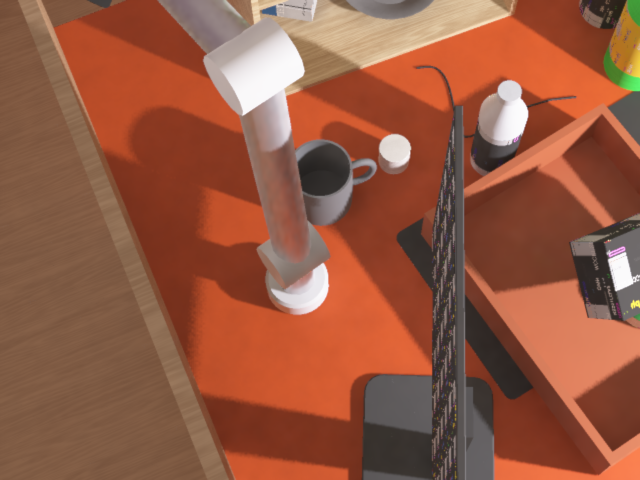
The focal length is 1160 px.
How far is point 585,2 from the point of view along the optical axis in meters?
1.703

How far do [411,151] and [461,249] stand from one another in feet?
1.884

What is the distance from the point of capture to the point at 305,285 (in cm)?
152.7

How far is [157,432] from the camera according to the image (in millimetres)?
2473

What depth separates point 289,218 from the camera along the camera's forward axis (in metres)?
1.328

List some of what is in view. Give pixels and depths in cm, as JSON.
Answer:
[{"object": "mug", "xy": [326, 178], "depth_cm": 164.6}]

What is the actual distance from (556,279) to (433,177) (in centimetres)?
22.5

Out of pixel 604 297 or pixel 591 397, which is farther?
pixel 591 397

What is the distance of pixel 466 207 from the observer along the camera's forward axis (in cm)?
159.2

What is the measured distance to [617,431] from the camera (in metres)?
1.506

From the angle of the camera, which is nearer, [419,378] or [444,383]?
[444,383]

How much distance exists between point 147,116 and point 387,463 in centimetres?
61.2

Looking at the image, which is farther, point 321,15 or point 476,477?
point 321,15

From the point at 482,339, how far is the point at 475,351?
0.020 m

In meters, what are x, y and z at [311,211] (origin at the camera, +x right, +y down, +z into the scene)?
(-0.012, -0.039, 1.581)

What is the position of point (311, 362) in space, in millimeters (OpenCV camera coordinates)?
(-11, 164, 1553)

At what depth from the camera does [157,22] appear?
175.0 cm

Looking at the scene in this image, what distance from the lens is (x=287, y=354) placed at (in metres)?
1.558
